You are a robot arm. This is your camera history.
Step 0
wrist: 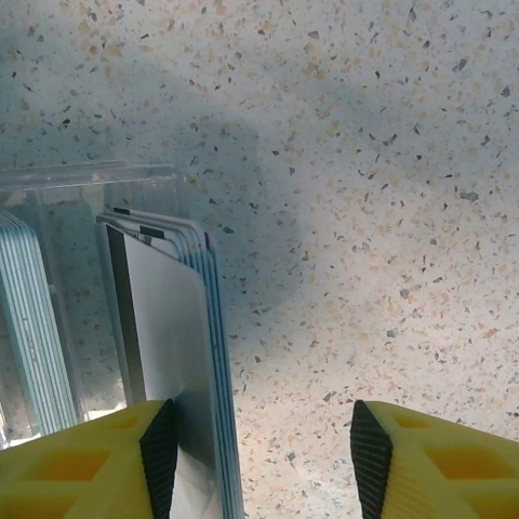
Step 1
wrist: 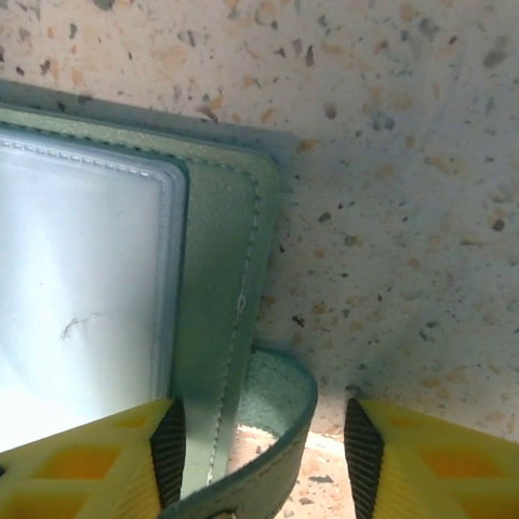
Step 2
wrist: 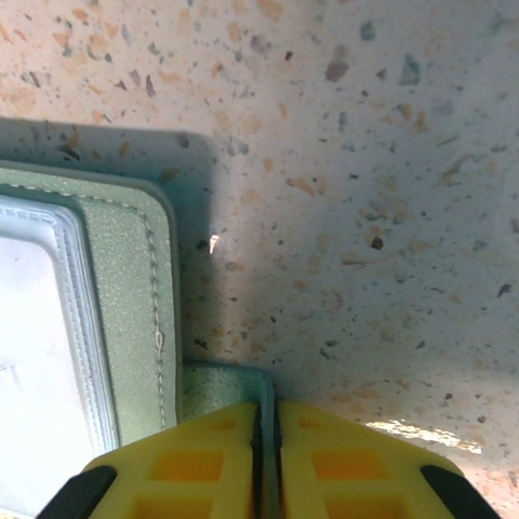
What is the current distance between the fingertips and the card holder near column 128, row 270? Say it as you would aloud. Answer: five centimetres
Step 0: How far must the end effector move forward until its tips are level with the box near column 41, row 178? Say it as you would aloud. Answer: seven centimetres
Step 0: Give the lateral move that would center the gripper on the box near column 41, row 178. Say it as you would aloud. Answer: eight centimetres to the left
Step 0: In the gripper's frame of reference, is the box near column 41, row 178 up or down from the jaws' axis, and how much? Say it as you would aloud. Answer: three centimetres up
